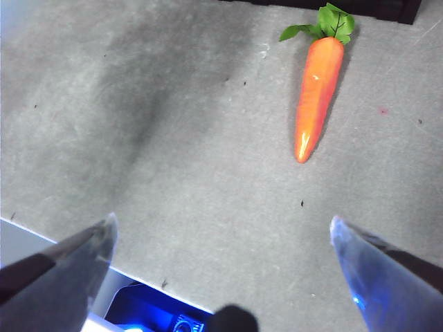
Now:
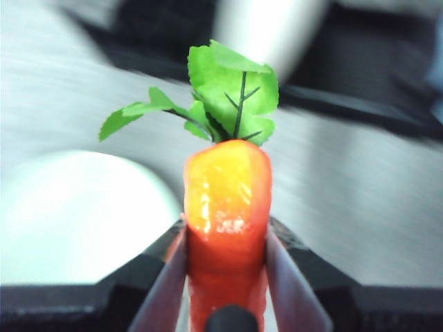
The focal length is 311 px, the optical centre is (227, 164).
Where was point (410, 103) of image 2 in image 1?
out of view
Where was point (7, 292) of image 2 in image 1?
on the gripper
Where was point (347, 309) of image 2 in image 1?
on the gripper
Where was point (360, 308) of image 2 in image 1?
on the gripper
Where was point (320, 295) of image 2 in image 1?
on the gripper
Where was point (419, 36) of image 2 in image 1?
out of view
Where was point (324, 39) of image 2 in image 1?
out of view
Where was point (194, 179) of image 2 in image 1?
moved
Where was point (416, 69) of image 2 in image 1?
out of view
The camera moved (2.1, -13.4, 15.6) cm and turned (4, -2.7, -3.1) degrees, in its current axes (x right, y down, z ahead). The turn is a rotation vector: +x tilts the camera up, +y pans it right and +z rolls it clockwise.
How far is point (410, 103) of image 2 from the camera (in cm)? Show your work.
In image 1: out of view, so can't triangulate
Depth by eye ≈ 23.3 cm
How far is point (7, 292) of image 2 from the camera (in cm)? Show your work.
In image 1: it moves with the camera, so can't triangulate
Depth by eye ≈ 6.2 cm
